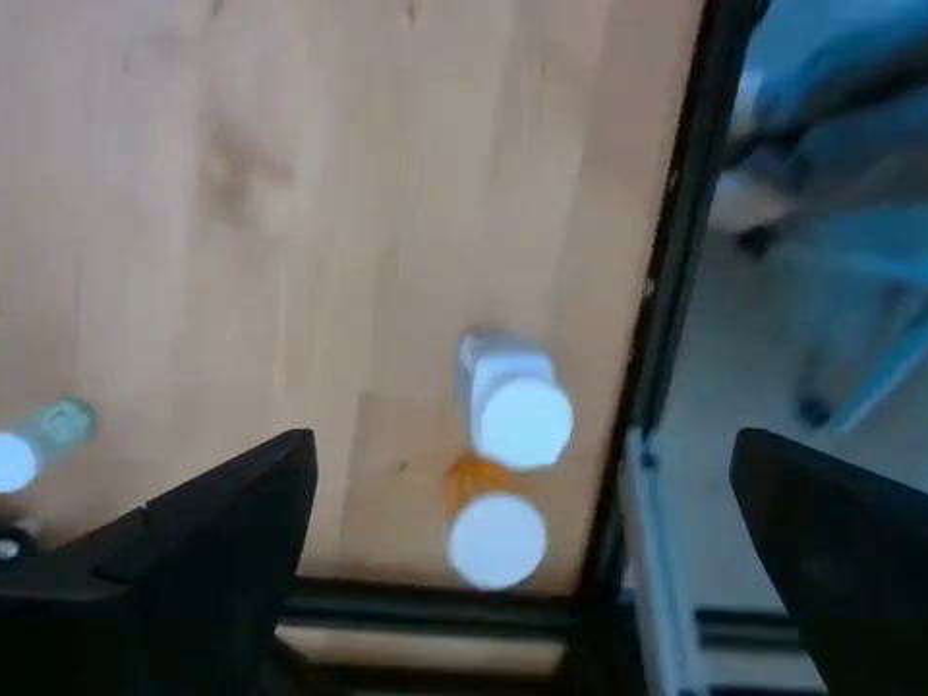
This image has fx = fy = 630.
Query: Which direction in the picture, left or right, would the pale green bottle @ (x=24, y=449) travel if it were pushed directly away from the gripper?
Result: Left
Query: If the gripper moves left in the camera's view, relative to the pale green bottle @ (x=24, y=449) is it heading away from it or toward it?
Result: Toward it
